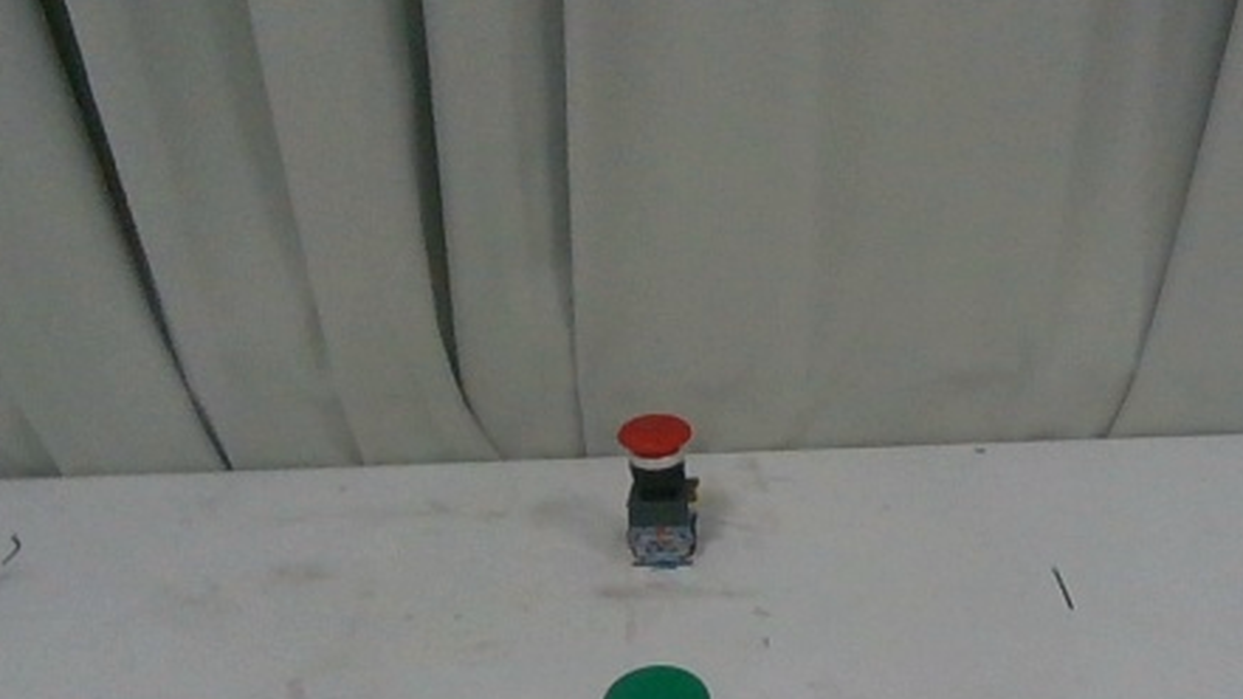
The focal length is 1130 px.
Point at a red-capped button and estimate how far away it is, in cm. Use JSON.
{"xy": [649, 435], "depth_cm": 58.1}
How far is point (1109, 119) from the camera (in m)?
0.596
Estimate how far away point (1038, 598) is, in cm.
57.7
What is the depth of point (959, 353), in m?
0.676
